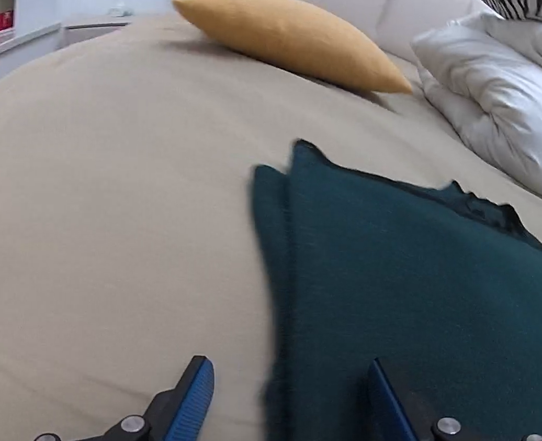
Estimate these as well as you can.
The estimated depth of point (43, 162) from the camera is eighteen centimetres.
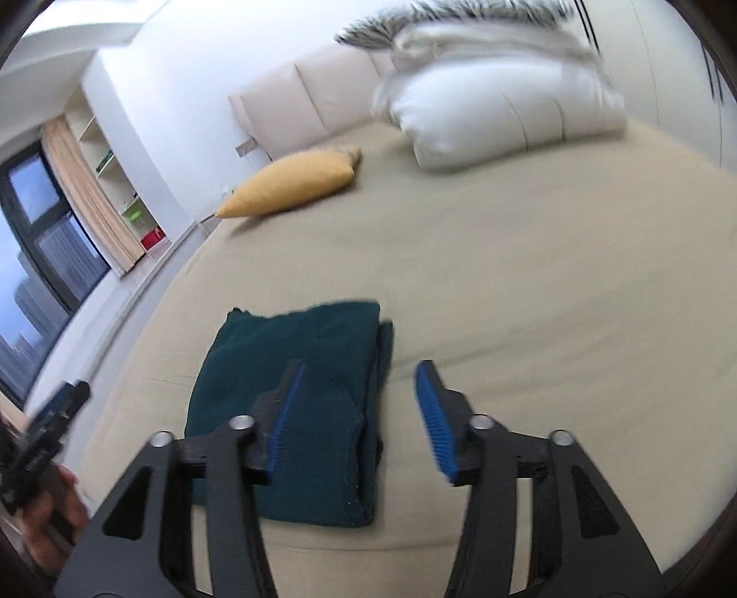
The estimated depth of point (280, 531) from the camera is nineteen centimetres.
